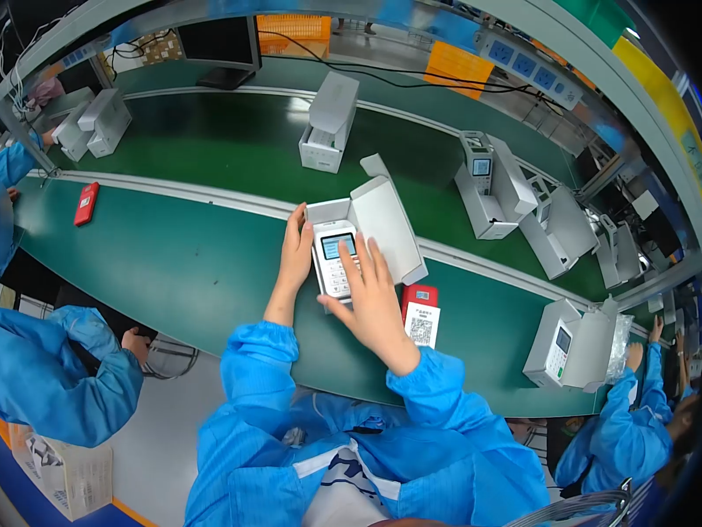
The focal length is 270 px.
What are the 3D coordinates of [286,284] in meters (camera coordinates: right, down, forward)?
(-0.101, 0.032, 0.414)

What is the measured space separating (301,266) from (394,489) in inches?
13.51

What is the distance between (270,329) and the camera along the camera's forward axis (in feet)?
1.257

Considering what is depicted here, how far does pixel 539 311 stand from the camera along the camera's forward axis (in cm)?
53.1

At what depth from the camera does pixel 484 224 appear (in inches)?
21.38

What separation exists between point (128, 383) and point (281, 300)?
407mm

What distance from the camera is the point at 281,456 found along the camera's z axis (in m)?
0.277

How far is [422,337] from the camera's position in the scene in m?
0.464

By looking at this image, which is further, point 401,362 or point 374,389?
point 374,389

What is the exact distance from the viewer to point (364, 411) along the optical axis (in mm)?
456

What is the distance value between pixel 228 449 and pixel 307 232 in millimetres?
343

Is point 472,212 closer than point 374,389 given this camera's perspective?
No

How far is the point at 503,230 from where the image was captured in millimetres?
551

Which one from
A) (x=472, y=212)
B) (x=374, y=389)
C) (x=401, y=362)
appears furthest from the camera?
(x=472, y=212)

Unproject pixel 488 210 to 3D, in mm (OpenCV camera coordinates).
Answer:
(318, -121, 556)

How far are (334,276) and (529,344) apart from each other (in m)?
0.484

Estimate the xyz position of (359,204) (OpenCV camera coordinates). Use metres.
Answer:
(0.016, -0.105, 0.471)

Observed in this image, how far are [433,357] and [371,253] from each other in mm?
172

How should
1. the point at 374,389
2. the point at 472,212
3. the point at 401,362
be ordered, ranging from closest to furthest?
the point at 401,362 → the point at 374,389 → the point at 472,212

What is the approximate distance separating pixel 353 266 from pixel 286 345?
15.1cm

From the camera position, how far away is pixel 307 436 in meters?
0.454

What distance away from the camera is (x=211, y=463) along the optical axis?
0.662ft
